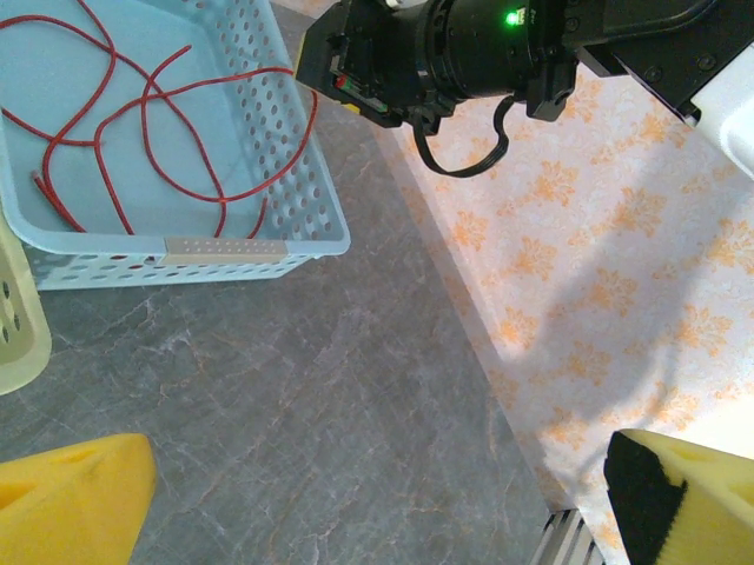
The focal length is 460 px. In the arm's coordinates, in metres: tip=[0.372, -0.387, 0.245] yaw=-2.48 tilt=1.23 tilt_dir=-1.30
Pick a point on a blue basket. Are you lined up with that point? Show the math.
Blue basket: pixel (250, 123)
Going straight down, the gripper lands at: (48, 540)
Error right in the image ≈ 0.033 m
Error up in the image ≈ 0.320 m
Image right, in the arm's axes = (cos(yaw), sin(yaw)) = (cos(-2.48), sin(-2.48)) = (-0.789, -0.614)
Image up, in the arm's axes = (-sin(yaw), cos(yaw)) = (0.614, -0.789)
Move = error right × image right + error up × image up = 0.033 × (-0.789, -0.614) + 0.320 × (0.614, -0.789) = (0.170, -0.273) m
New position = tip + move = (0.372, -0.387) + (0.170, -0.273) = (0.542, -0.660) m
Distance to move = √(0.170² + (-0.273)²) = 0.322 m
Lined up (within 0.02 m)? 0.322 ≥ 0.02, so no
